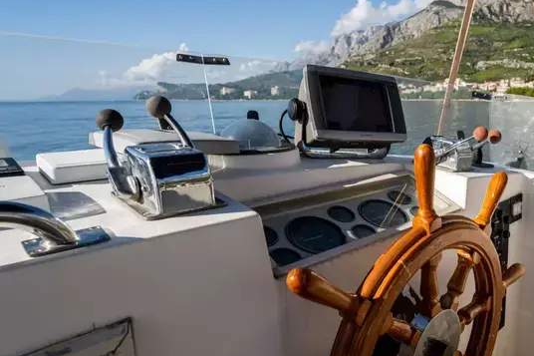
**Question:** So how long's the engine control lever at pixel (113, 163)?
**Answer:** Approx. 180 millimeters.

